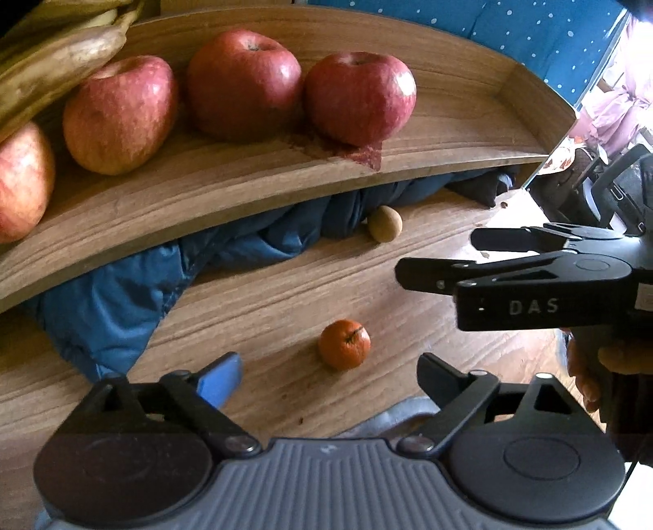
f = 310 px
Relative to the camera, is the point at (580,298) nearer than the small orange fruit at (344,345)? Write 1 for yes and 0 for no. 1
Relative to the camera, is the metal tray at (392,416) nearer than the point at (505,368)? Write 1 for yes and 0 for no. 1
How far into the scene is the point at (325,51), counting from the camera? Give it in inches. 6.8 in.
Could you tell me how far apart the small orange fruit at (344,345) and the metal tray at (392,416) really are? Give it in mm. 51 mm.
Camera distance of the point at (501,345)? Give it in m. 0.214 m.
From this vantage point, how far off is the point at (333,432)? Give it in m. 0.162 m.
